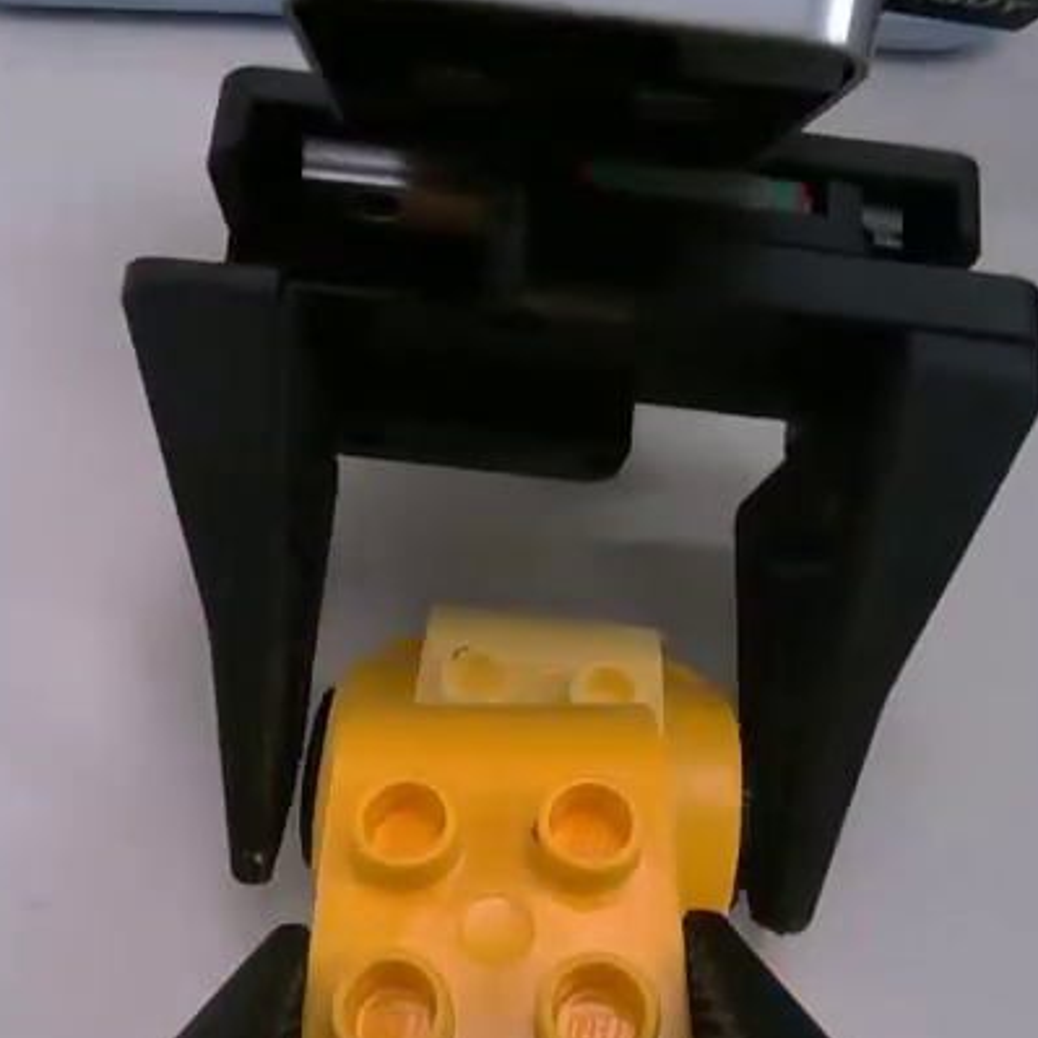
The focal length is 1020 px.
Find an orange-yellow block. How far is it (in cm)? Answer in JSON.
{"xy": [495, 888], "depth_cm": 8.9}
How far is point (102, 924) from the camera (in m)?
0.15
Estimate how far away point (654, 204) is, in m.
0.12
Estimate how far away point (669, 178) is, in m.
0.12
